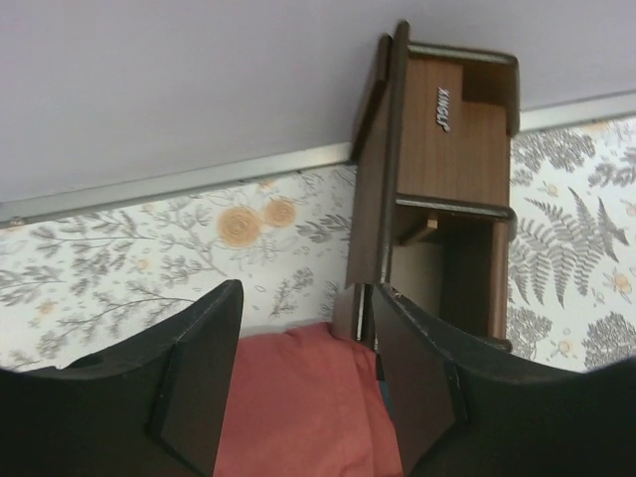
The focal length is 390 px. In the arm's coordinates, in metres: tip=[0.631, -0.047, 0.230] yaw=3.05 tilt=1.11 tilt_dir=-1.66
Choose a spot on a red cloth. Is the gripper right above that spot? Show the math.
Red cloth: pixel (305, 412)
Going straight down, the gripper lands at: (310, 314)
Gap right in the image ≈ -0.003 m
Gap up in the image ≈ -0.077 m
Image right, in the arm's axes = (cos(yaw), sin(yaw)) = (cos(3.05), sin(3.05)) = (-0.996, 0.091)
Image up, in the arm's axes = (-sin(yaw), cos(yaw)) = (-0.091, -0.996)
Move = gap right × image right + gap up × image up = -0.003 × (-0.996, 0.091) + (-0.077) × (-0.091, -0.996) = (0.010, 0.076) m
New position = tip + move = (0.631, -0.047) + (0.010, 0.076) = (0.641, 0.029) m
Length of the move = √(0.010² + 0.076²) = 0.077 m
Lined up (within 0.02 m)? 0.077 ≥ 0.02, so no
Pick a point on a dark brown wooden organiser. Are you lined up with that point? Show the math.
Dark brown wooden organiser: pixel (435, 126)
Going straight down, the gripper lands at: (310, 314)
Gap right in the image ≈ 0.078 m
Gap up in the image ≈ 0.108 m
Image right, in the arm's axes = (cos(yaw), sin(yaw)) = (cos(3.05), sin(3.05)) = (-0.996, 0.091)
Image up, in the arm's axes = (-sin(yaw), cos(yaw)) = (-0.091, -0.996)
Move = gap right × image right + gap up × image up = 0.078 × (-0.996, 0.091) + 0.108 × (-0.091, -0.996) = (-0.088, -0.100) m
New position = tip + move = (0.631, -0.047) + (-0.088, -0.100) = (0.543, -0.147) m
Length of the move = √((-0.088)² + (-0.100)²) = 0.133 m
Lined up (within 0.02 m)? 0.133 ≥ 0.02, so no
